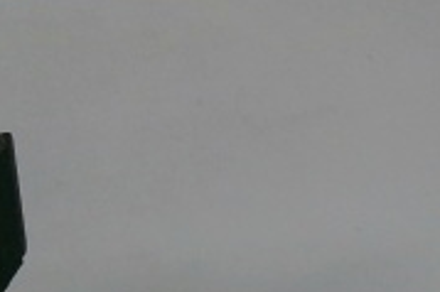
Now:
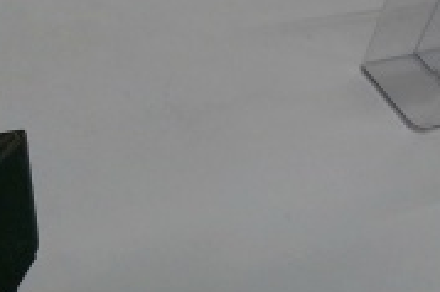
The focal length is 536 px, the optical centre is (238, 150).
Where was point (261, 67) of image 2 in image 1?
[327, 84]
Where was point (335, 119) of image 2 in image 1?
[401, 137]
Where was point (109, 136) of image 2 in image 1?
[185, 141]
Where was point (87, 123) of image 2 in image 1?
[163, 128]
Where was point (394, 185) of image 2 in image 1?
out of view
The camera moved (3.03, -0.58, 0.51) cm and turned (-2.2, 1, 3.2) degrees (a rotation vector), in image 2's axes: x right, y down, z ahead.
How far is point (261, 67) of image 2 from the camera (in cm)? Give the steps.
Match in image 1: (327, 84)
Lens distortion: small
Without the rotation = (327, 84) rotated by (2.2, -1, -3.2) degrees = (313, 59)
Shift in x = 313 - 261 = 52 px
Pixels from centre = 313 - 238 = 75 px
Depth = (focal length * move right - pixels from centre * move ahead) / shift = (536 * 3.03 - 75 * 0.51) / 52 = (1624.08 - 38.25) / 52 = 1585.83 / 52 = 30.5 cm
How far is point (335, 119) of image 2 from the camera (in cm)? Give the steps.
Match in image 1: (401, 137)
Lens distortion: small
Without the rotation = (401, 137) rotated by (2.2, -1, -3.2) degrees = (390, 108)
Shift in x = 390 - 335 = 55 px
Pixels from centre = 390 - 238 = 152 px
Depth = (focal length * move right - pixels from centre * move ahead) / shift = (536 * 3.03 - 152 * 0.51) / 55 = (1624.08 - 77.52) / 55 = 1546.56 / 55 = 28.1 cm
